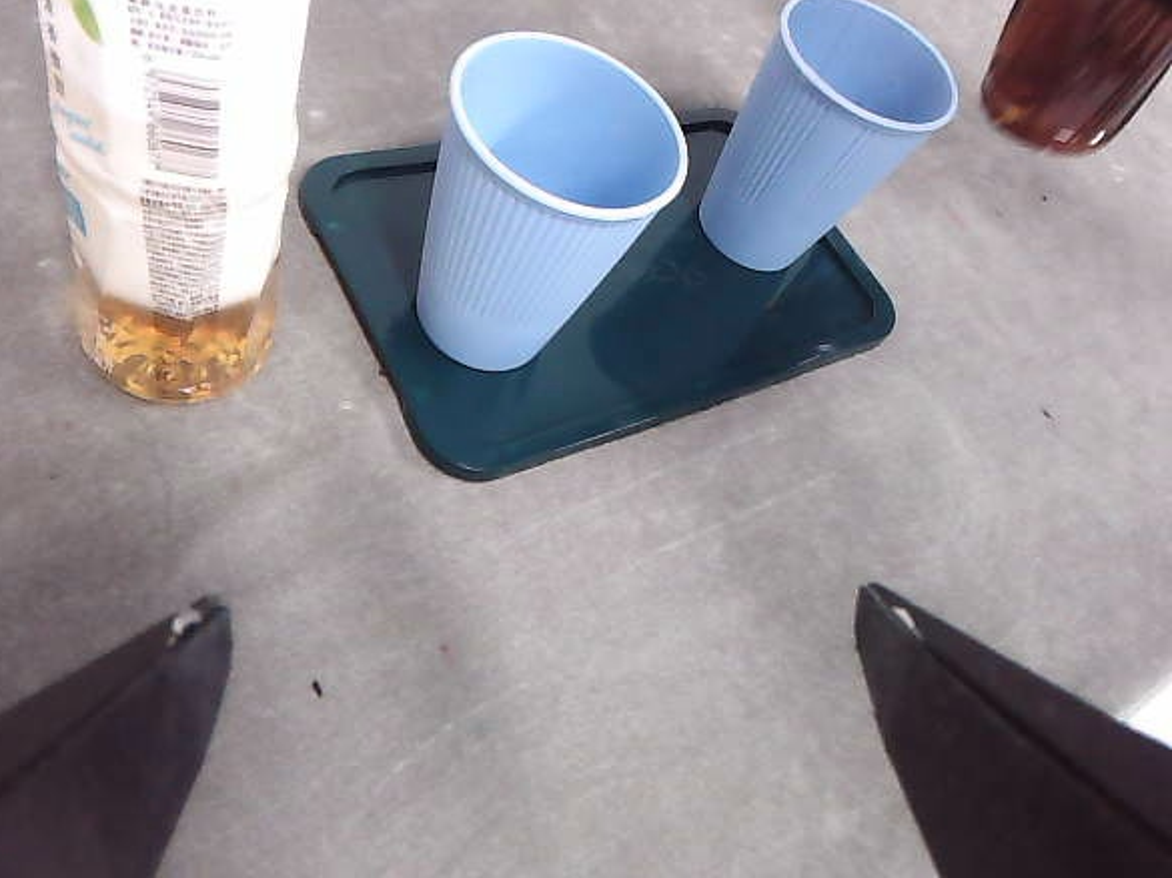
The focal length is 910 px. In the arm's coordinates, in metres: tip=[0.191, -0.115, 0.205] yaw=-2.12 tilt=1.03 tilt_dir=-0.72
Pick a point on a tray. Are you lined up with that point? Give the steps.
Tray: at (551, 419)
Where the gripper would land if it went straight down: (372, 875)
Error right in the image ≈ 0.052 m
Error up in the image ≈ 0.164 m
Image right, in the arm's axes = (cos(yaw), sin(yaw)) = (cos(-2.12), sin(-2.12)) = (-0.522, -0.853)
Image up, in the arm's axes = (-sin(yaw), cos(yaw)) = (0.853, -0.522)
Move = error right · image right + error up · image up = 0.052 · (-0.522, -0.853) + 0.164 · (0.853, -0.522) = (0.113, -0.130) m
Goal = tip + move = (0.191, -0.115) + (0.113, -0.130) = (0.304, -0.245) m
Distance to move = √(0.113² + (-0.130)²) = 0.172 m
Lined up (within 0.02 m)? 0.172 ≥ 0.02, so no
